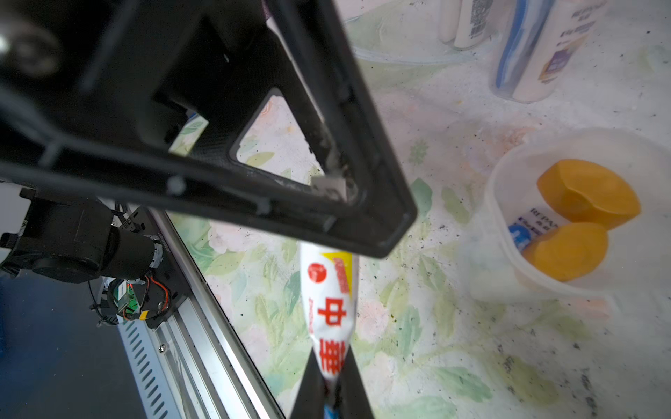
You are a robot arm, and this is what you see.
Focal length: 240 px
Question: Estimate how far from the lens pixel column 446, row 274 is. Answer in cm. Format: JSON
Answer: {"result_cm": 24}

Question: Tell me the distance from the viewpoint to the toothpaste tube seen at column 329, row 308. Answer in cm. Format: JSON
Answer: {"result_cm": 7}

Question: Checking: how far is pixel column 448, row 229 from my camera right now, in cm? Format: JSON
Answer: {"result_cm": 25}

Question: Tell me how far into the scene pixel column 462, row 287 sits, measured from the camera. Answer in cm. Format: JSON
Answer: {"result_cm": 23}

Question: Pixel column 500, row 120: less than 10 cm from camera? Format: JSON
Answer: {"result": false}

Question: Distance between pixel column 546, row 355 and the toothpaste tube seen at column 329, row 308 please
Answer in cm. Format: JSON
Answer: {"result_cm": 24}

